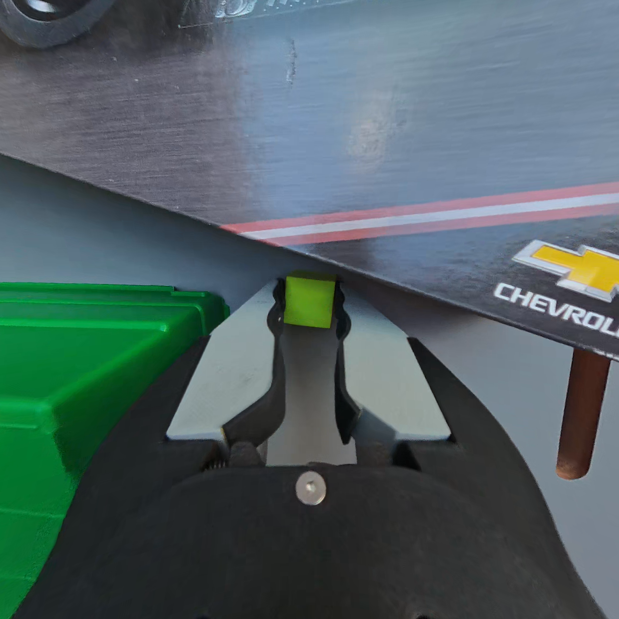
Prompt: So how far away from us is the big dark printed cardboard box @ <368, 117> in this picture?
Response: 7.1 cm

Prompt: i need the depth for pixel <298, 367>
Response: 17.7 cm

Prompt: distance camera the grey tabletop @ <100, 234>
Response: 16.4 cm

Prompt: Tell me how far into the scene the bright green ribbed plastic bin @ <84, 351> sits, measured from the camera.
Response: 10.0 cm

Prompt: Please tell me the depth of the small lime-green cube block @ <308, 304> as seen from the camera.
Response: 13.6 cm

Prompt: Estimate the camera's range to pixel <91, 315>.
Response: 12.9 cm

